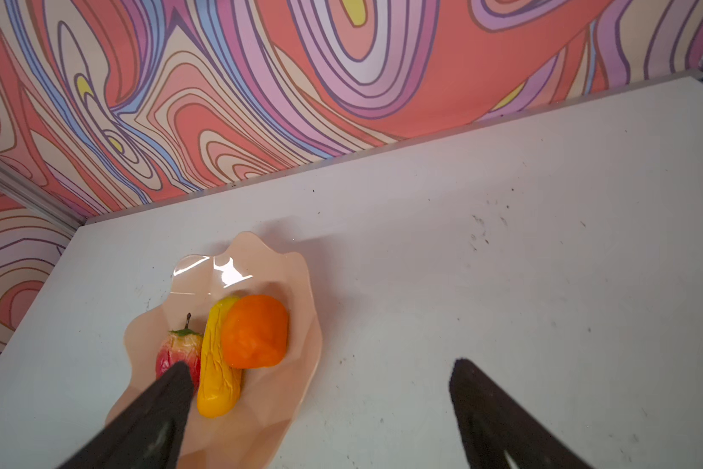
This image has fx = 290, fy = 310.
If you had to nudge the red-yellow strawberry-shaped fruit seen at (181, 347) out of the gripper's reach, which direction, left or right, in the camera frame would you nudge it?
left
If the robot kept only the right half of the image, would the part of the fruit bowl seen at (238, 439) still be visible?
no
